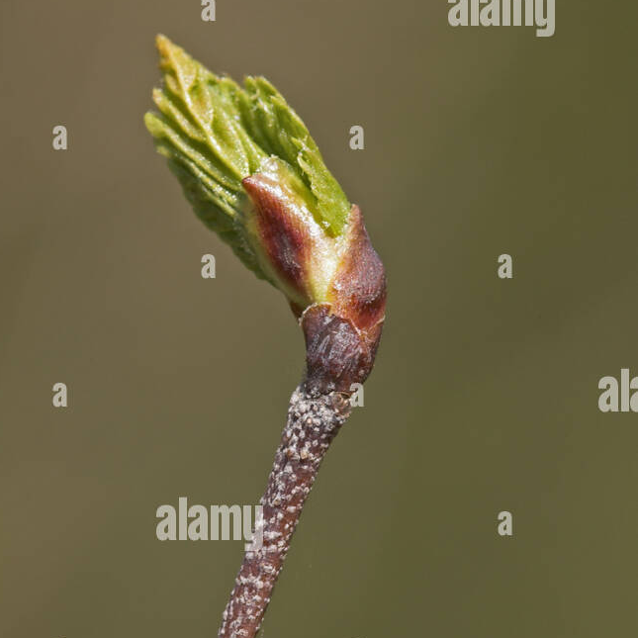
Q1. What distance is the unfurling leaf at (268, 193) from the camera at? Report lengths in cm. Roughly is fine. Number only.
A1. 5

